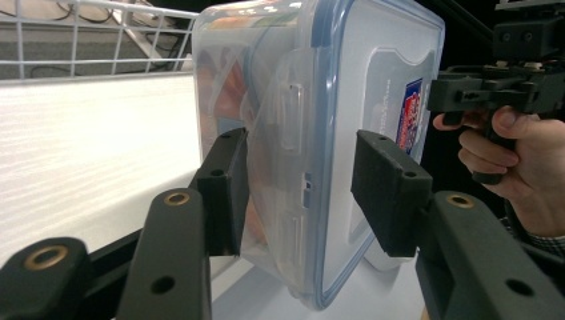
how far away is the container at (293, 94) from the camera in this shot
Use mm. 107 mm
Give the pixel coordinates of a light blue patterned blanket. can't see any light blue patterned blanket
